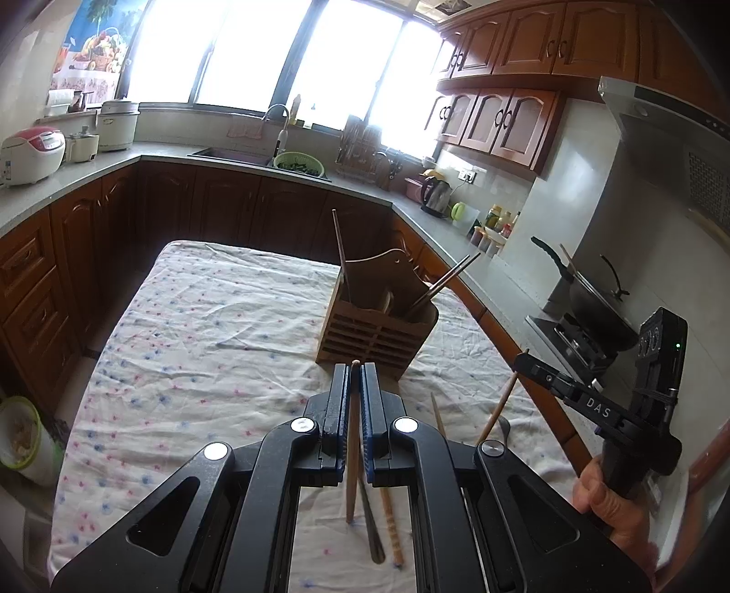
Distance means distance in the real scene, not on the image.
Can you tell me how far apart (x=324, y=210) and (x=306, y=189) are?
14.9 centimetres

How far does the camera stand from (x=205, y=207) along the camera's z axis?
50.30 inches

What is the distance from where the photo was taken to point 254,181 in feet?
4.147

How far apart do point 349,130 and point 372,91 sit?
530mm

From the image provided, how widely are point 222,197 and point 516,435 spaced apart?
4.927ft

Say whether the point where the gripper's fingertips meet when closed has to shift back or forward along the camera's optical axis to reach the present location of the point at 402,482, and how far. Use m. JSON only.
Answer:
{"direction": "back", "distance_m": 0.067}

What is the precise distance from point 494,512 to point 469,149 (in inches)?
67.13

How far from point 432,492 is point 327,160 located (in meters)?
1.964

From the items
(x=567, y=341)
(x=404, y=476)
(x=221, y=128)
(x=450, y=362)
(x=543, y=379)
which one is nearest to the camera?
(x=404, y=476)

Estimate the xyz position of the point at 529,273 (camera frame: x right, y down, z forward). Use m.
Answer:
(0.702, -0.103, 0.950)

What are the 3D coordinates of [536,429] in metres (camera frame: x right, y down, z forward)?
(0.364, 0.256, 0.421)

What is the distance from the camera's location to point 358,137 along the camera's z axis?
1586 millimetres

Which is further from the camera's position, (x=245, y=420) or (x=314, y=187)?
(x=314, y=187)

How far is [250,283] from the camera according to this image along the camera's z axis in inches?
20.79

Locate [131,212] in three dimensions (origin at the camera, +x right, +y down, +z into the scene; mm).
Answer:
(-1173, -465, 1110)

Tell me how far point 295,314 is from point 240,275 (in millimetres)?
151

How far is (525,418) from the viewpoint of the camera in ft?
1.445

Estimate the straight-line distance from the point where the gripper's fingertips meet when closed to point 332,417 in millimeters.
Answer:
49

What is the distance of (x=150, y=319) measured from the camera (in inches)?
14.08

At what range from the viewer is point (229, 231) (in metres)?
1.390

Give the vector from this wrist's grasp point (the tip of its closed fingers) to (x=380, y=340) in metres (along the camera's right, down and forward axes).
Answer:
(0.042, 0.023, 0.268)

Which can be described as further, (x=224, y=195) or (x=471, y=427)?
(x=224, y=195)

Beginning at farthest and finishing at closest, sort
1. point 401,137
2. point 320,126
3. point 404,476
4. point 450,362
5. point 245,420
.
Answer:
point 401,137 > point 320,126 > point 450,362 > point 245,420 > point 404,476

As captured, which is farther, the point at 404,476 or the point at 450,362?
the point at 450,362

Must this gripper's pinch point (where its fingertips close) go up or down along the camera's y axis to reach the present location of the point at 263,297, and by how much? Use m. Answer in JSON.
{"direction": "up", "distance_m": 0.039}

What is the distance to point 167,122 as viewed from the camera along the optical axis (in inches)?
53.09

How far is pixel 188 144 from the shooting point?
57.46 inches
